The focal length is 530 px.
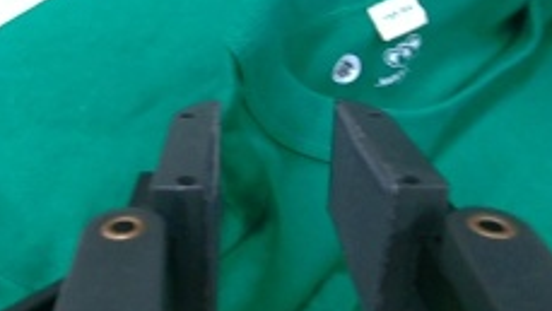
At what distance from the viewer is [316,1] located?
163 millimetres

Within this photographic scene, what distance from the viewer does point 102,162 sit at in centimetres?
18.1

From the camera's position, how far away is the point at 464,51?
0.639 ft

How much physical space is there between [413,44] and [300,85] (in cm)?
4.2

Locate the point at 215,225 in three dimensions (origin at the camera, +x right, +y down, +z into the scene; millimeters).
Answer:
(-9, 10, 80)

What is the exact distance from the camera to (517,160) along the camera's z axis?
7.26 inches

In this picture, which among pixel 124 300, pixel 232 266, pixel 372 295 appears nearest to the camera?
pixel 124 300

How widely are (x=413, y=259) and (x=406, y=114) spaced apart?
4.36 inches

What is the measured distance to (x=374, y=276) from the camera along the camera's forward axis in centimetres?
8.3

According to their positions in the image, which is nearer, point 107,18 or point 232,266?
point 232,266

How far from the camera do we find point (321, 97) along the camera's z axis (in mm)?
175

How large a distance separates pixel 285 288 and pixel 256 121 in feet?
0.167

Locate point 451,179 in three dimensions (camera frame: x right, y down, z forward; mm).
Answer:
(58, 8, 181)

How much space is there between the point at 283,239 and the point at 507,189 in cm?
7.8

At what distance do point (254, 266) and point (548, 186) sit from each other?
101 mm

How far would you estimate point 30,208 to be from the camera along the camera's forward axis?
0.172 m

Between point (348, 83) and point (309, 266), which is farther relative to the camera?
point (348, 83)

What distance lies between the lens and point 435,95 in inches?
7.53

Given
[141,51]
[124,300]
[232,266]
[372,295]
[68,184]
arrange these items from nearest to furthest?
[124,300]
[372,295]
[232,266]
[68,184]
[141,51]

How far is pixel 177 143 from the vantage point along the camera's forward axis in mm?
89

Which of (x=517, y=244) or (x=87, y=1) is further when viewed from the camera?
(x=87, y=1)

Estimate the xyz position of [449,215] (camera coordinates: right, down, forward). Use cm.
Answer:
(2.4, 0.8, 7.5)
